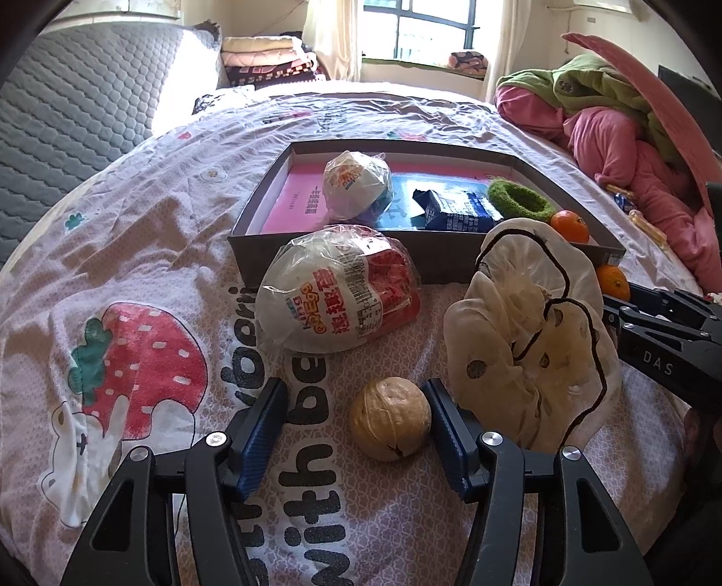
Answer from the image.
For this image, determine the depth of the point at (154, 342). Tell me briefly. The camera sees the point at (154, 342) at a depth of 11.8 centimeters.
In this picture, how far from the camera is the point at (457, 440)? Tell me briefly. The camera is separated from the point at (457, 440) by 7.4 centimeters.
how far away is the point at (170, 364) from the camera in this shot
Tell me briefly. The range from the camera to the point at (170, 364) is 11.2 centimeters.
